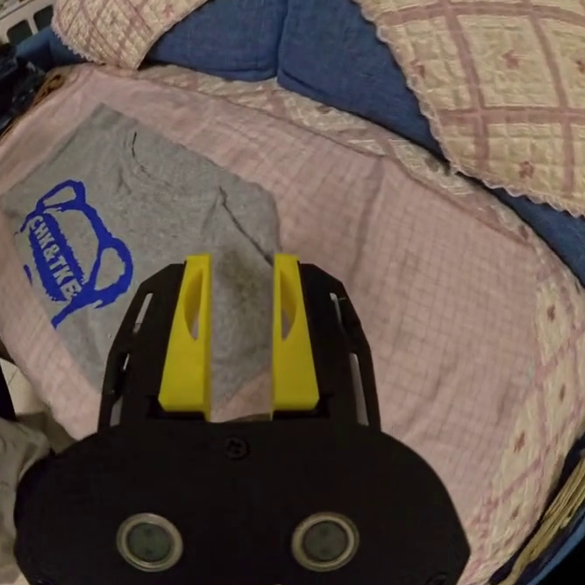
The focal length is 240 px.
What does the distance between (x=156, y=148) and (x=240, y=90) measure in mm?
311

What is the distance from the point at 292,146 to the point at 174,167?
0.243 m

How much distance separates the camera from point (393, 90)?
37.8 centimetres

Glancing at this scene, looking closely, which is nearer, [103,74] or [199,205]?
[199,205]

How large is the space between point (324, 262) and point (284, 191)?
148 mm

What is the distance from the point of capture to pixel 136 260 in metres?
0.333

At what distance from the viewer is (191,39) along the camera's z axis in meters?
0.406

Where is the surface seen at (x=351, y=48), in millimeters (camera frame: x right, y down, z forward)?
(150, -493, 346)

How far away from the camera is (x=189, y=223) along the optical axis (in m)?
0.365

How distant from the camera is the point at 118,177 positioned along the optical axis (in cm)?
37.0

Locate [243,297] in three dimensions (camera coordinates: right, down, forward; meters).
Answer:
(-0.069, 0.008, 0.344)

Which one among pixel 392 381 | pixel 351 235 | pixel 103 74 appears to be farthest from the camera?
pixel 103 74

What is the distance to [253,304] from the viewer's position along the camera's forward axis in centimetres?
34.4

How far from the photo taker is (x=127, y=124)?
41.8 centimetres

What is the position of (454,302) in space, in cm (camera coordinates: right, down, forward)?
(28.8, 2.5, 39.1)

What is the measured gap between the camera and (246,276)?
1.162 feet

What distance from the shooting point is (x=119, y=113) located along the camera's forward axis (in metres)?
0.426

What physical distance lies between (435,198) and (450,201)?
44mm

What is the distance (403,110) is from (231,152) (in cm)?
38.2

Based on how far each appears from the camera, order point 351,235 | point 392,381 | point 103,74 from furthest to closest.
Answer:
point 103,74 → point 351,235 → point 392,381

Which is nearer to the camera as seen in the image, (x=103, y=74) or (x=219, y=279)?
(x=219, y=279)

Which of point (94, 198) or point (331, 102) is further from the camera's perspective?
point (331, 102)

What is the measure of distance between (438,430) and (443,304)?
0.668 feet
